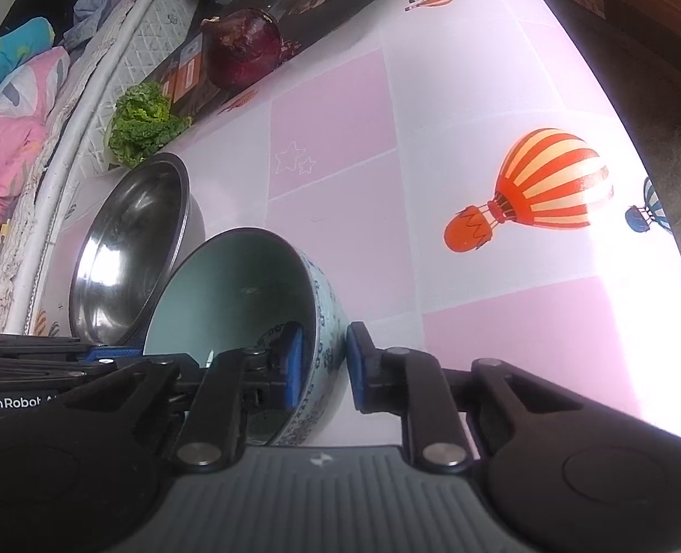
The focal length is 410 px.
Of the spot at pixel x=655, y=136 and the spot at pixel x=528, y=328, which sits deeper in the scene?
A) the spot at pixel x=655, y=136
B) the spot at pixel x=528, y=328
A
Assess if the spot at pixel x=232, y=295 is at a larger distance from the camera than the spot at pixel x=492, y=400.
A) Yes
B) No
A
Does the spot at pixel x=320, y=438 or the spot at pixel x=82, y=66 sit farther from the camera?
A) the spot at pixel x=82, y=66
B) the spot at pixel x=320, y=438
A
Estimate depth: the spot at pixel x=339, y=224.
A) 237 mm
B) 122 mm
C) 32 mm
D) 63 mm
A
